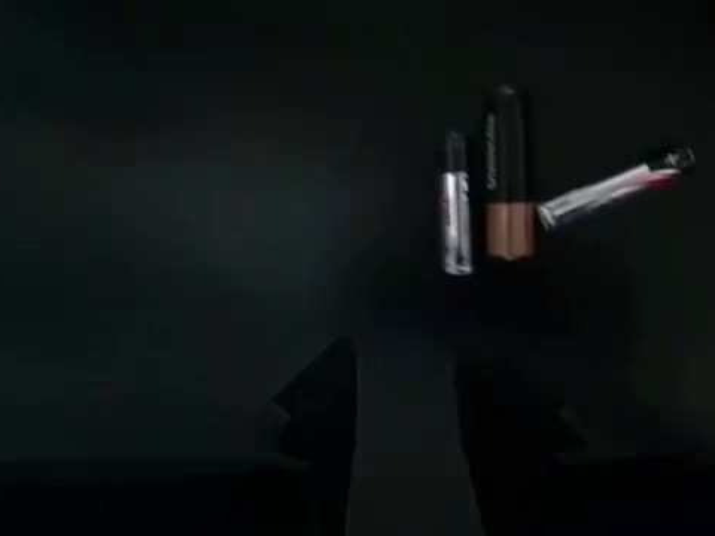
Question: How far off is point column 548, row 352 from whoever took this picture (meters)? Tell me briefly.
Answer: Relative to the camera, point column 548, row 352 sits at a depth of 0.158 meters.

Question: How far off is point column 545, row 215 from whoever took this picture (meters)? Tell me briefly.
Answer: Relative to the camera, point column 545, row 215 sits at a depth of 0.148 meters.

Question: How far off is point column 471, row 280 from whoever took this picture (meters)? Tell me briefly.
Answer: Relative to the camera, point column 471, row 280 sits at a depth of 0.161 meters.

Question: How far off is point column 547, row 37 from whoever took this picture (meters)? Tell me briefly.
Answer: Relative to the camera, point column 547, row 37 sits at a depth of 0.149 meters.

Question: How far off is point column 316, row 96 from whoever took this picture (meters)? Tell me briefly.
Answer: Relative to the camera, point column 316, row 96 sits at a depth of 0.168 meters.

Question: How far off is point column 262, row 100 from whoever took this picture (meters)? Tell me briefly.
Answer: Relative to the camera, point column 262, row 100 sits at a depth of 0.172 meters.

